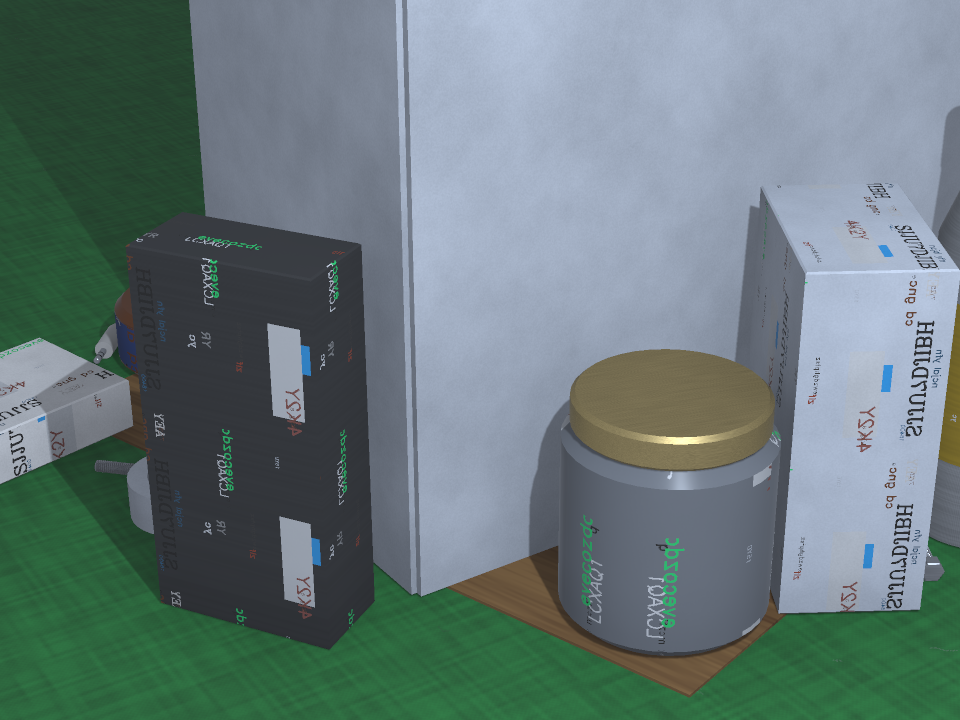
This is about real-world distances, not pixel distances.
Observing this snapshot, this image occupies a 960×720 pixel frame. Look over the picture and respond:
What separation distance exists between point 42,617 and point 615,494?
0.826ft

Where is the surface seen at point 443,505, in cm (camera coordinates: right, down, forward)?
(-1.5, 6.1, 75.7)

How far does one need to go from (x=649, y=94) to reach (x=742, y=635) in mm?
225

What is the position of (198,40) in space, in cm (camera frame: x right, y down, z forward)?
(-12.7, -14.4, 81.0)

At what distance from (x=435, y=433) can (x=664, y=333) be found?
0.12 meters

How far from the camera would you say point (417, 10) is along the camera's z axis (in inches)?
25.99

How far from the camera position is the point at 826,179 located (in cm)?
81.8

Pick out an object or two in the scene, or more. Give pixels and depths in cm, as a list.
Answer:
- box (255,423): 70.3 cm
- jar (667,501): 69.1 cm

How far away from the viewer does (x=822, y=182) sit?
2.681 feet

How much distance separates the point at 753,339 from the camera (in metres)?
0.80

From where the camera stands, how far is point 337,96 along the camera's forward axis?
28.08 inches

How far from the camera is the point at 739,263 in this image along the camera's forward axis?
31.72 inches

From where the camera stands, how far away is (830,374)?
0.71m

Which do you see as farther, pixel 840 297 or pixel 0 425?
pixel 0 425

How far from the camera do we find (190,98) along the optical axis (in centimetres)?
140.3

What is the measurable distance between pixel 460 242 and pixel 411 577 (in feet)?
0.50

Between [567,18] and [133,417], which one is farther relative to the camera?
[133,417]
